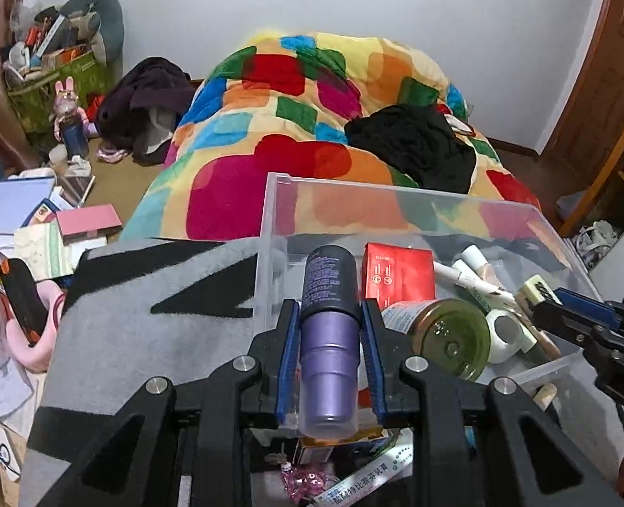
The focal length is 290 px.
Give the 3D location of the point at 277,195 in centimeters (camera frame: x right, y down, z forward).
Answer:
(-2.5, -4.2, 20.7)

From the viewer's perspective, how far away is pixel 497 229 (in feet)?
0.808

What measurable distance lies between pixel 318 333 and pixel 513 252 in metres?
0.263

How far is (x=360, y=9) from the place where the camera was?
1132 mm

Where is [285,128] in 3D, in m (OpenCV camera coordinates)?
(-0.055, -0.244, 0.541)

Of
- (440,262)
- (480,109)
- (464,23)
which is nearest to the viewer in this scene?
(440,262)

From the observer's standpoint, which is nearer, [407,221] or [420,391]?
[420,391]

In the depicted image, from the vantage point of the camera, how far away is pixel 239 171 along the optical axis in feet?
1.304

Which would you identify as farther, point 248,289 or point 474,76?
point 474,76

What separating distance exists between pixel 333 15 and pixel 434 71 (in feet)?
2.790

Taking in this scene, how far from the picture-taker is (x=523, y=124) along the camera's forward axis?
5.515 ft

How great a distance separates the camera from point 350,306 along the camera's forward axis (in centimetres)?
11.2

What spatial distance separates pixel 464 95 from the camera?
1549 millimetres

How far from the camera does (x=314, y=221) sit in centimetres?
22.8

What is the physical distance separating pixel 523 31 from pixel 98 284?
2.257m

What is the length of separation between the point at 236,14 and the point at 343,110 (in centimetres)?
108.3

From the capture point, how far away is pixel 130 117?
2.138ft

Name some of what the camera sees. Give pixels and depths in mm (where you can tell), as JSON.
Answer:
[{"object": "dark cap", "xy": [331, 282], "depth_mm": 119}, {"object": "red box", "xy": [397, 275], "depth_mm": 211}, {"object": "toothpaste tube", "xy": [356, 489]}, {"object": "colourful quilt", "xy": [312, 127], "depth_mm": 612}, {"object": "clear plastic bin", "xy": [279, 193]}, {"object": "white roll", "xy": [503, 334], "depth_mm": 187}]
